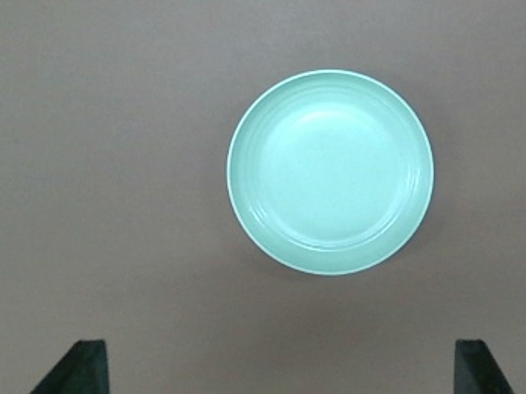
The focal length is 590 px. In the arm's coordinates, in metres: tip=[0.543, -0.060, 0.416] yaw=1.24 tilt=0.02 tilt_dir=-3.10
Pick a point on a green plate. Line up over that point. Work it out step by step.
Green plate: pixel (331, 158)
Going straight down, the gripper lands at: (312, 163)
Error right in the image ≈ 0.018 m
Error up in the image ≈ 0.004 m
Image right, in the arm's axes = (cos(yaw), sin(yaw)) = (cos(1.24), sin(1.24)) = (0.325, 0.946)
Image up, in the arm's axes = (-sin(yaw), cos(yaw)) = (-0.946, 0.325)
Move = error right × image right + error up × image up = 0.018 × (0.325, 0.946) + 0.004 × (-0.946, 0.325) = (0.002, 0.018) m
New position = tip + move = (0.543, -0.060) + (0.002, 0.018) = (0.545, -0.042) m
Distance to move = √(0.002² + 0.018²) = 0.018 m
Lined up before the move (within 0.02 m)? 0.018 < 0.02, so yes
